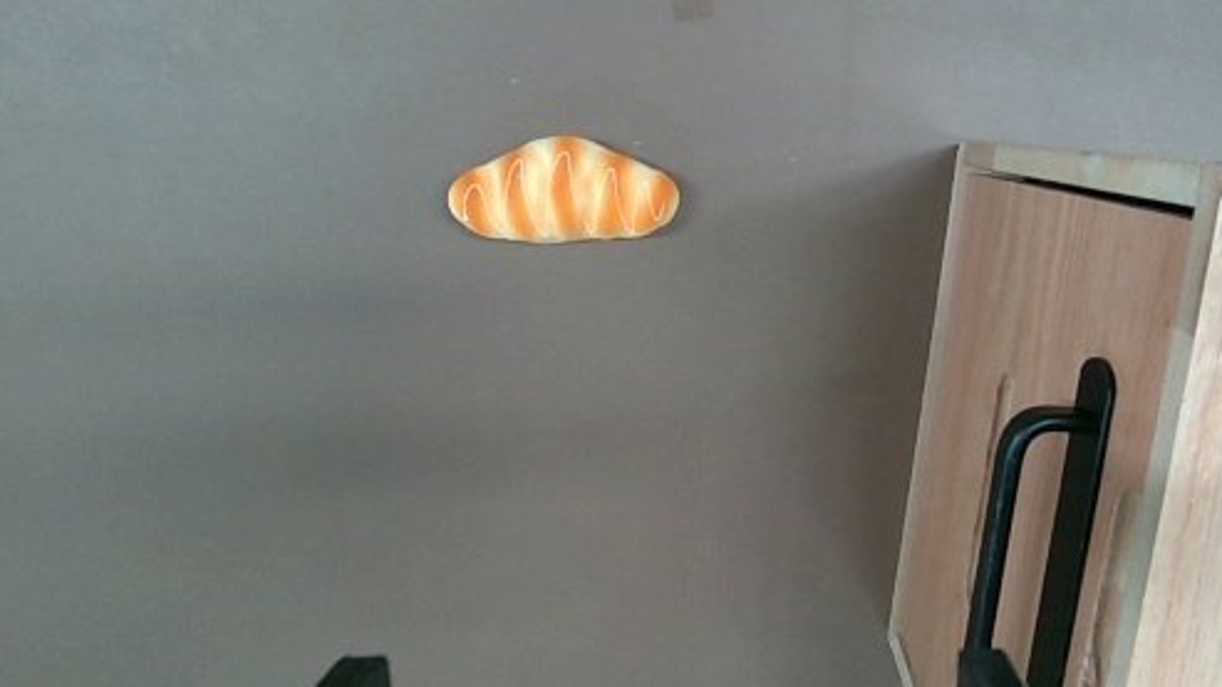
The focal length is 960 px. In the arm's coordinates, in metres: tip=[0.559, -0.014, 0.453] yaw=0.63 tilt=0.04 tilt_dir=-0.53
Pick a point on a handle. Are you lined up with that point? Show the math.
Handle: pixel (1089, 422)
Spot straight below the gripper: (705, 249)
Gap right in the picture ≈ 0.145 m
Gap up in the picture ≈ -0.029 m
Picture right, in the arm's axes = (cos(yaw), sin(yaw)) = (cos(0.63), sin(0.63)) = (0.808, 0.589)
Picture up, in the arm's axes = (-sin(yaw), cos(yaw)) = (-0.589, 0.808)
Move = gap right × picture right + gap up × picture up = 0.145 × (0.808, 0.589) + (-0.029) × (-0.589, 0.808) = (0.134, 0.062) m
Goal = tip + move = (0.559, -0.014) + (0.134, 0.062) = (0.693, 0.048) m
Length of the move = √(0.134² + 0.062²) = 0.148 m
Lined up (within 0.02 m)? 0.148 ≥ 0.02, so no
